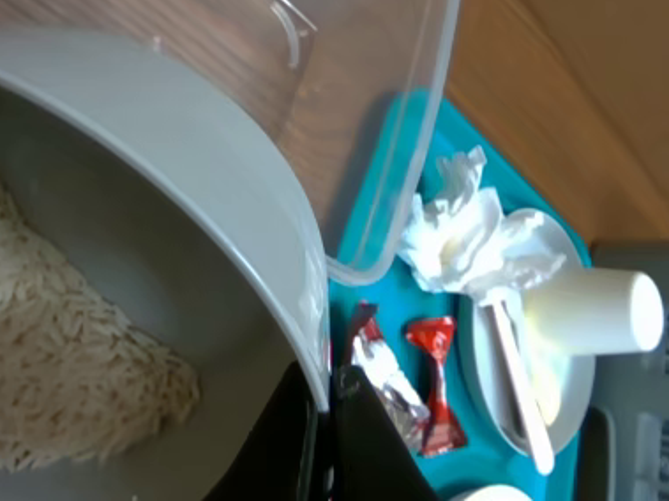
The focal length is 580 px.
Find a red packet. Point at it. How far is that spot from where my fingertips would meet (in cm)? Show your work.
Where the fingertips would meet: at (318, 388), depth ≈ 9.5 cm
Red packet: at (431, 332), depth ≈ 36.2 cm
Forward = object depth − fingertip depth = 36.2 − 9.5 = 26.7 cm
Right of the fingertips ≈ 6.9 cm
Down from the fingertips ≈ 5.9 cm
Total distance = √(forward² + right² + down²) = √(26.7² + 6.9² + 5.9²) = 28.2 cm
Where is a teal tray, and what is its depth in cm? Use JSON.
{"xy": [486, 464], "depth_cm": 40.5}
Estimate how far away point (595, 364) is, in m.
0.512
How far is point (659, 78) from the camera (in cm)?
57.9
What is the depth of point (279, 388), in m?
0.081
